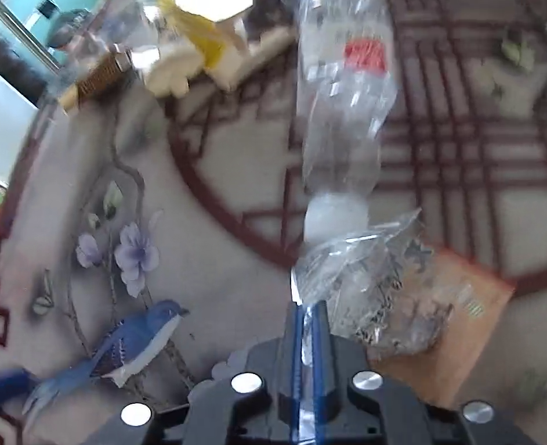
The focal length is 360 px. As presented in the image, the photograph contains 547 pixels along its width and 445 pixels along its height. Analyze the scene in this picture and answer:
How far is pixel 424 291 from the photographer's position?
139 mm

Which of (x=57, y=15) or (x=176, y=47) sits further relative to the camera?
(x=57, y=15)

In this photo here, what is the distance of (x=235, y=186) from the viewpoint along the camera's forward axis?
9.10 inches

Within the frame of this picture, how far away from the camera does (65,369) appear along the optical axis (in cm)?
22.4

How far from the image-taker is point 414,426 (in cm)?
6.0

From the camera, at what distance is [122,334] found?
21.9 cm

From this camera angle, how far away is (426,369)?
13.8cm

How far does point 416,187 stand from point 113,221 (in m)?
0.215

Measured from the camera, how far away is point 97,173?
0.283 metres

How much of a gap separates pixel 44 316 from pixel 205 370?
0.163 m

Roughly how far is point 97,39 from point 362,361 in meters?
0.494

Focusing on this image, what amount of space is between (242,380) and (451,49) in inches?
10.22

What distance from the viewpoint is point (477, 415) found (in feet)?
0.198

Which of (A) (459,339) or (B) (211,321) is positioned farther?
(B) (211,321)

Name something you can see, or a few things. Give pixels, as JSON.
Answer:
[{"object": "clear crushed plastic bottle", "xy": [343, 78]}, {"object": "crinkled clear plastic bag", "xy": [362, 276]}]

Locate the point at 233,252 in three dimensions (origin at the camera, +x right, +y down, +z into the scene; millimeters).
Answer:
(-24, 18, 214)

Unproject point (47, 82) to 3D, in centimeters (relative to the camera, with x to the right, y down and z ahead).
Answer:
(-127.6, -76.3, 158.2)

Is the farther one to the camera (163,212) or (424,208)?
(163,212)
